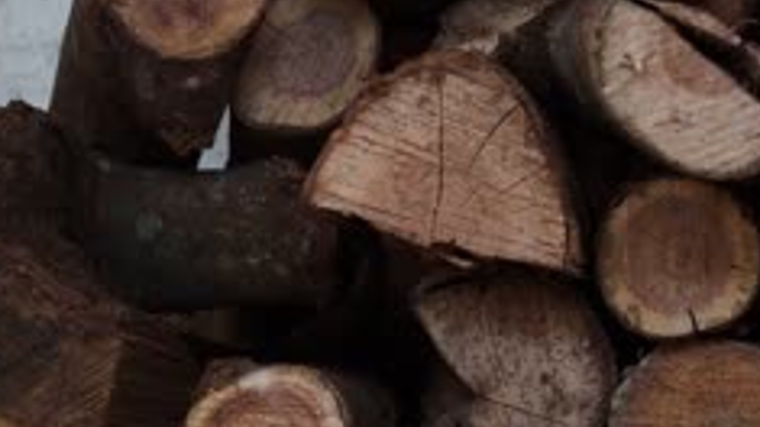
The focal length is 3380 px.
Query: Give your best guess for how wide the small log at (454, 166) is. Report lengths in centimeters.
Result: Approximately 9 centimeters.
Query: How far apart are the small log at (454, 166) and the firewood log at (502, 402) in real space, point to point? Report lengths in centimeters.
Result: Approximately 9 centimeters.
Query: Distance of the small log at (454, 166) from the lens? Report lengths in centimeters.
Result: Approximately 119 centimeters.
